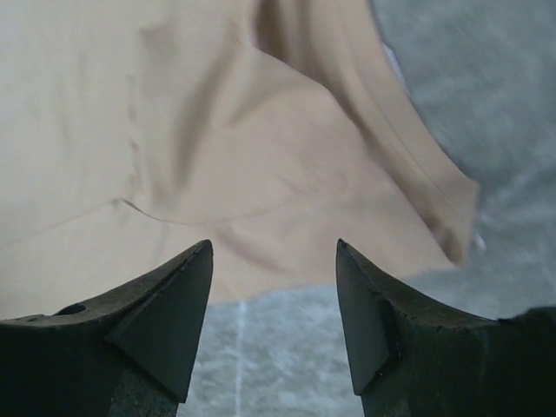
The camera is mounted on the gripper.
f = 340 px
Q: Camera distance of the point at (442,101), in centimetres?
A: 19.7 cm.
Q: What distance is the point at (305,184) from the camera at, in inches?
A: About 9.3 in from the camera.
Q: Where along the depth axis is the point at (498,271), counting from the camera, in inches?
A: The point at (498,271) sits about 8.0 in away.
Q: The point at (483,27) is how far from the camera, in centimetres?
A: Around 18.3 cm.
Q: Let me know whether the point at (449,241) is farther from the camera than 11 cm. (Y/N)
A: Y
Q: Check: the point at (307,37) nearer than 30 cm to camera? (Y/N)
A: Y
